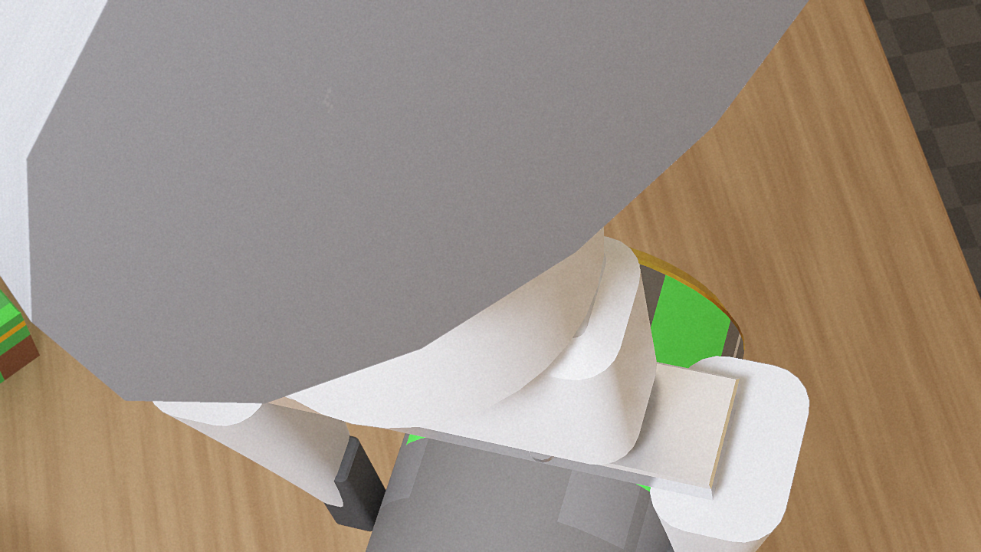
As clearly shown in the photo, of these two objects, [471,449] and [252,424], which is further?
[471,449]

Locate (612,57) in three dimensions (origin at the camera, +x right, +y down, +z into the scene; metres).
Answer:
(0.012, -0.021, 0.181)

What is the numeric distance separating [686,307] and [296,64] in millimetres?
252

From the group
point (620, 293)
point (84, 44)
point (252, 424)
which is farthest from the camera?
point (252, 424)

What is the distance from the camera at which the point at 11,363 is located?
0.75 meters

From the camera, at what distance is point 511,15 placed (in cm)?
16.4

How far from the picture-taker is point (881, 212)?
79.9 centimetres

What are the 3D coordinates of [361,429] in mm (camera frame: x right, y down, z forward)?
(-51, 61, 749)

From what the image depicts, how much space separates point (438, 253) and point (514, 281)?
18 millimetres

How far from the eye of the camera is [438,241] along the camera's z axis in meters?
0.19

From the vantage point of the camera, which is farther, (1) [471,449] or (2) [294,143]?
(1) [471,449]

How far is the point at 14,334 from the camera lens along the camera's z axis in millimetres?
741

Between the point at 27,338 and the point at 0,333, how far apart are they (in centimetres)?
1.8

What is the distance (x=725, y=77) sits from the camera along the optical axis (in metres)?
0.20

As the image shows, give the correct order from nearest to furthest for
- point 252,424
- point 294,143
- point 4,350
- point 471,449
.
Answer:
point 294,143, point 252,424, point 471,449, point 4,350

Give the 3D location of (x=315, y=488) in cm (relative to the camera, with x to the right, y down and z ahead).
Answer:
(-3.5, 4.3, 38.0)

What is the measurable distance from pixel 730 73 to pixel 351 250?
0.05 metres

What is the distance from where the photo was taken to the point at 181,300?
0.545ft

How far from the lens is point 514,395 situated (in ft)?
0.95

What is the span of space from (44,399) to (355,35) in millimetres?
630

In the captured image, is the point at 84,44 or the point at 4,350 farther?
the point at 4,350

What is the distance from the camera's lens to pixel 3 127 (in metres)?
0.14

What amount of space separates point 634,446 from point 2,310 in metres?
0.47
